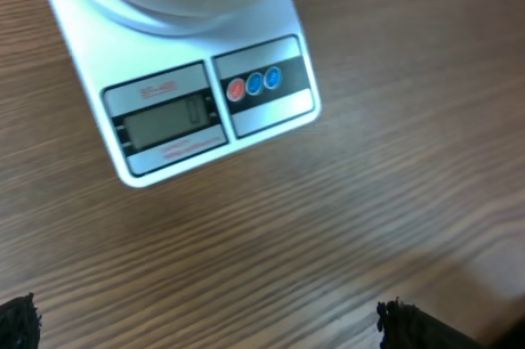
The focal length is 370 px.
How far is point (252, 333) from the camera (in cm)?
26.8
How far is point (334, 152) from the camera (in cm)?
29.2
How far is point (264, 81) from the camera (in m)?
0.250
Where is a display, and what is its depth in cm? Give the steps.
Location: (176, 119)
Opposite edges: (129, 134), (205, 108)
Span in pixels = √((205 − 129)² + (134 − 108)²) = 80 px
Real span ≈ 5.1 cm
Distance from the camera = focal length × real span / span in pixels = 370 × 5.1 / 80 = 23.6 cm
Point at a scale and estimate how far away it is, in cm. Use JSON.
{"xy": [201, 84], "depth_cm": 23.3}
